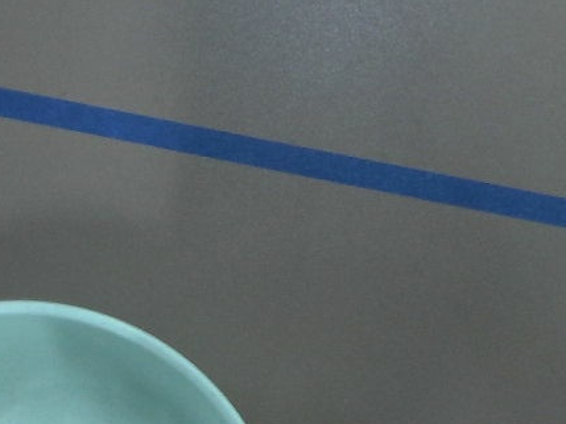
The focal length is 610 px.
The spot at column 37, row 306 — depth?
Roughly 148 mm.
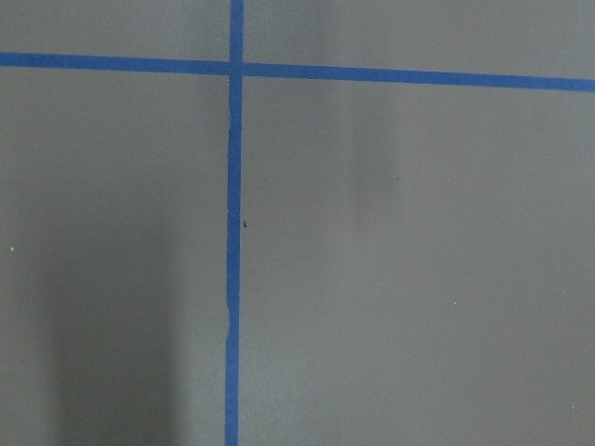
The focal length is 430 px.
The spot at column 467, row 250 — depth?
Roughly 350 mm.
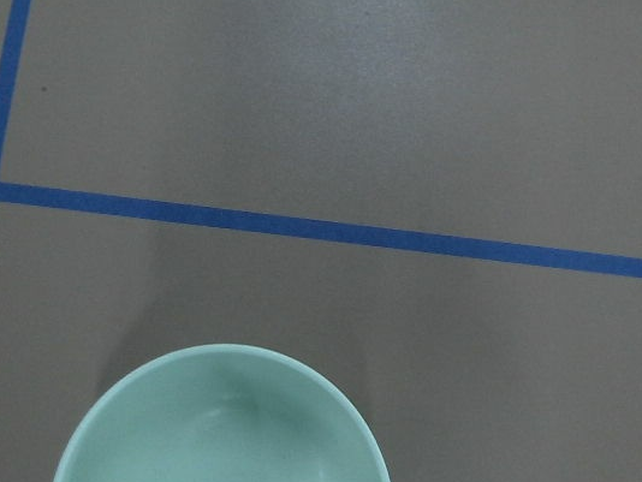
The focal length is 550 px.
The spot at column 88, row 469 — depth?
Roughly 225 mm.
